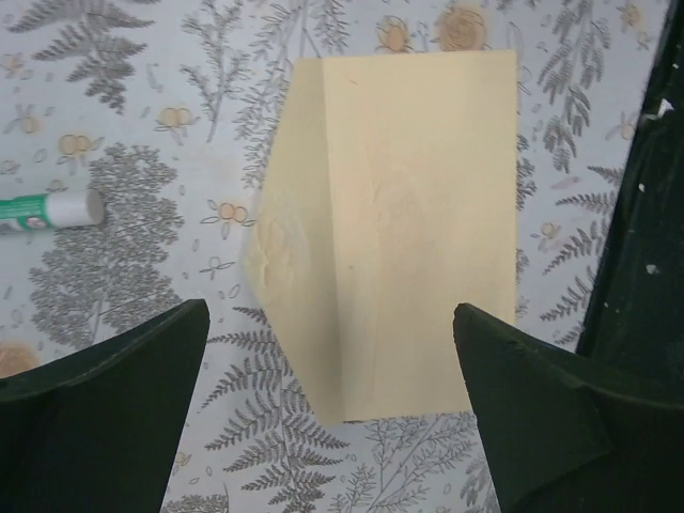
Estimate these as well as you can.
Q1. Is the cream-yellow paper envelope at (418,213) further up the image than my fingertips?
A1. Yes

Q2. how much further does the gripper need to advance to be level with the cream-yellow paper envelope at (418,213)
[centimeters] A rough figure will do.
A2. 10 cm

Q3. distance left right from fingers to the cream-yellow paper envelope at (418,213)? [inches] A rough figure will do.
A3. Right by 2 in

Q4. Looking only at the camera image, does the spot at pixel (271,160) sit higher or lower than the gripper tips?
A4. Higher

